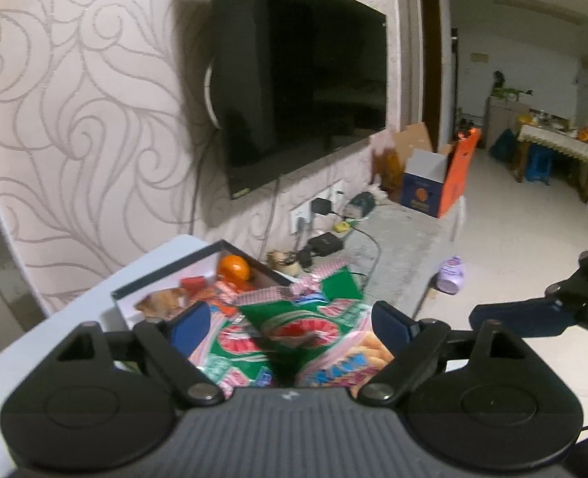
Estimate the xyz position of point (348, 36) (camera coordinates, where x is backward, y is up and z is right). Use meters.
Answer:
(-0.794, 0.657, 0.178)

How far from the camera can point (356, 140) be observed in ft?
3.405

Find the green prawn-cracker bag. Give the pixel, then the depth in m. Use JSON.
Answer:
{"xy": [299, 327], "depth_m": 0.205}

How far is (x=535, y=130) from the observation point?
97.90 inches

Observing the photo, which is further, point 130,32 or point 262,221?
point 262,221

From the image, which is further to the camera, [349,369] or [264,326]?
[264,326]

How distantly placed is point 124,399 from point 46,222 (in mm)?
508

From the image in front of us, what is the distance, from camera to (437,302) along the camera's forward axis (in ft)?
4.845

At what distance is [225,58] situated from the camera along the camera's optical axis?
486 mm

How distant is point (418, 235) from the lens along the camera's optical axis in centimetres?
112.5

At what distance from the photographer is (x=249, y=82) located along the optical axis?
0.554 m

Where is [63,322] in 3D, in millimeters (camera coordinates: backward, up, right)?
(-307, -117, -316)

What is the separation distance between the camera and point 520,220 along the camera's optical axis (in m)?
2.172

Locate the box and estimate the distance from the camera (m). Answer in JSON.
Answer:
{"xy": [158, 279], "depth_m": 0.343}

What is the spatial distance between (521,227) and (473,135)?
1.548 metres

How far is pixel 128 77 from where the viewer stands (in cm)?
42.3

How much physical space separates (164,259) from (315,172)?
0.688 metres

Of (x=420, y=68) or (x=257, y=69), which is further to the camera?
(x=420, y=68)

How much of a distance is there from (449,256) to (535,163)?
9.345 ft

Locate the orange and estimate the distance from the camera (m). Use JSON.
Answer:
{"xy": [234, 267], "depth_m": 0.347}
